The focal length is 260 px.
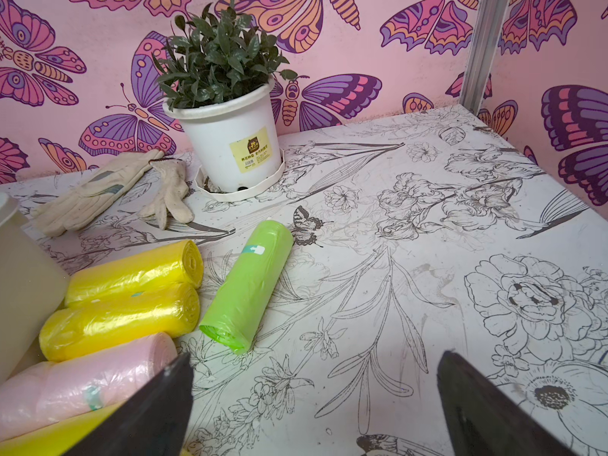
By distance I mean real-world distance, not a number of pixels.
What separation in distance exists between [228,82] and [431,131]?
372 mm

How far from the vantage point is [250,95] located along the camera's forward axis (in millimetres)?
343

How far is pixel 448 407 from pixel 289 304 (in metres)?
0.206

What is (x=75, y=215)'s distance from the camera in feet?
1.511

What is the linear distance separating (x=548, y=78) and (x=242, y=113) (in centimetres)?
47.5

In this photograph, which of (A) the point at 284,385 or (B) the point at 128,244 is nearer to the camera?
(A) the point at 284,385

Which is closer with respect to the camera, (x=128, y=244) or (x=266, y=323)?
(x=266, y=323)

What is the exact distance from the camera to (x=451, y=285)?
26.3cm

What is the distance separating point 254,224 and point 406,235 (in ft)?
0.703

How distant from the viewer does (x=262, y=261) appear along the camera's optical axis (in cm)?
27.4

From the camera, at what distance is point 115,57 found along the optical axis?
512 mm

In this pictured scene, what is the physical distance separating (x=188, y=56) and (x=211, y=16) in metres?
0.064

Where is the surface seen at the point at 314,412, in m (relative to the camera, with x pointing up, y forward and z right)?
(-0.141, 0.211, 0.009)

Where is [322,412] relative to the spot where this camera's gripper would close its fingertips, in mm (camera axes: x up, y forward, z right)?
(-91, 115, 10)

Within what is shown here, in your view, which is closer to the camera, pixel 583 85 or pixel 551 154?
pixel 583 85

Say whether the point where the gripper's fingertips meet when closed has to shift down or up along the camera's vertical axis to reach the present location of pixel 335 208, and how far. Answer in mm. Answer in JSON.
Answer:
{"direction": "up", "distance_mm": 77}

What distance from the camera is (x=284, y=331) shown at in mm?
264

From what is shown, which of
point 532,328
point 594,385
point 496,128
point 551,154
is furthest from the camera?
point 496,128

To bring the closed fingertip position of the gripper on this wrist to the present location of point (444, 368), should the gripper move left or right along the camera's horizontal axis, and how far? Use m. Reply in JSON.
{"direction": "right", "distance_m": 0.048}

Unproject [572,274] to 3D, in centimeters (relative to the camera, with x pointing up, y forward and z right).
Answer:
(-4.4, 24.7, 27.2)

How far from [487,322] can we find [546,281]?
0.267 ft

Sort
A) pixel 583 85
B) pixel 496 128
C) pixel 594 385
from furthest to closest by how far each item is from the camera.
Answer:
1. pixel 496 128
2. pixel 583 85
3. pixel 594 385

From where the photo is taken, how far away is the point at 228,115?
35.0cm

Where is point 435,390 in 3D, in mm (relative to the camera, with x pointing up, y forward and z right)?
(-123, 205, 107)

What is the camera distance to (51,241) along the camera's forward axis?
0.448 m

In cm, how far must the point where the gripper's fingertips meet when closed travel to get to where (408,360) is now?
16.6

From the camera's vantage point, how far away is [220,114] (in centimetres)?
34.6
